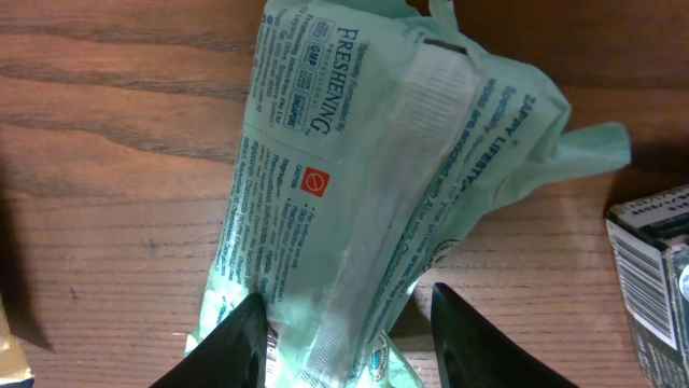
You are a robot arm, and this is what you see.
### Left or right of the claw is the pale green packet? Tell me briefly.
My answer: right.

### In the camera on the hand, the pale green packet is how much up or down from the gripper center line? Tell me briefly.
Jog 5.3 cm up.

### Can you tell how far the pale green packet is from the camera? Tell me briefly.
About 6.7 cm.

